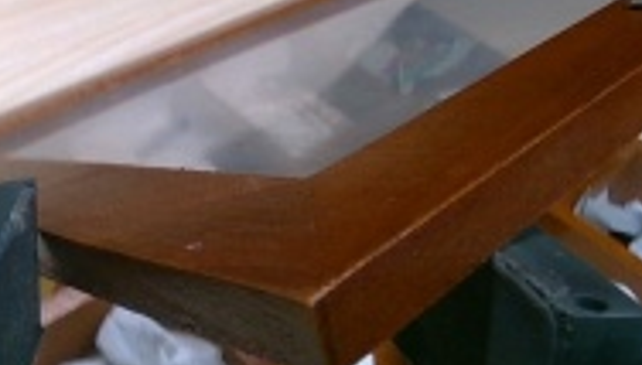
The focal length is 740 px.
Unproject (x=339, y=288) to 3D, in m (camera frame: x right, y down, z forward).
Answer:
(0.001, 0.009, 0.068)

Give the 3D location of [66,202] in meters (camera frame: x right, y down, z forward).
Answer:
(-0.040, 0.003, 0.111)

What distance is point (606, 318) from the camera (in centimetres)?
7.5

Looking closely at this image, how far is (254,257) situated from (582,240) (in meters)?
0.213

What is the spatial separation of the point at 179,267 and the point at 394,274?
2.2cm

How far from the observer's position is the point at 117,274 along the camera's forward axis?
0.283 ft

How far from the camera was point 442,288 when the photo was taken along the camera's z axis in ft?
0.260

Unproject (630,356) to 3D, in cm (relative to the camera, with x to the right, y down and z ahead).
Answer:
(2.9, 1.7, 7.7)

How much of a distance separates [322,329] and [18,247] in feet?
0.131

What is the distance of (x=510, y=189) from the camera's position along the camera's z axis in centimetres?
8.5

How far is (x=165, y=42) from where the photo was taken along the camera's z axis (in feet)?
1.257

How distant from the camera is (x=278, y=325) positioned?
7.0 centimetres

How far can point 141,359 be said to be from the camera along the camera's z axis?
0.195 metres

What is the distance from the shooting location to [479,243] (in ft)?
0.270

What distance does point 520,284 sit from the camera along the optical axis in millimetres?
81
